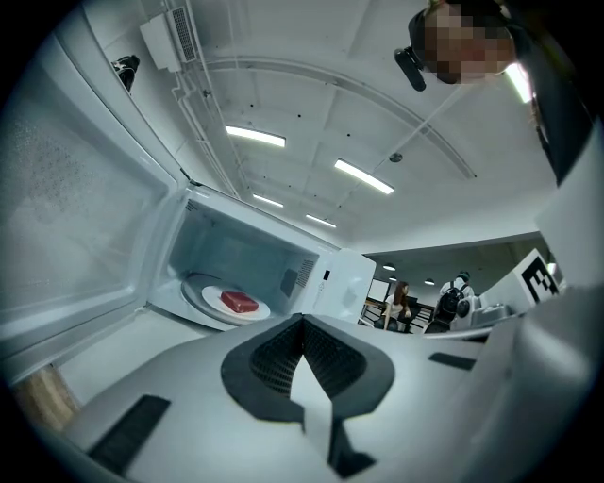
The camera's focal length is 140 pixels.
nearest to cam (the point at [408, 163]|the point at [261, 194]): the point at [408, 163]
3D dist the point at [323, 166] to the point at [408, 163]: 2.04 metres
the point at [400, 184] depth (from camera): 2.86 metres
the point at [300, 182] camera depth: 4.50 metres
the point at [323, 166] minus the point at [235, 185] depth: -1.37 metres
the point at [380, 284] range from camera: 2.48 metres
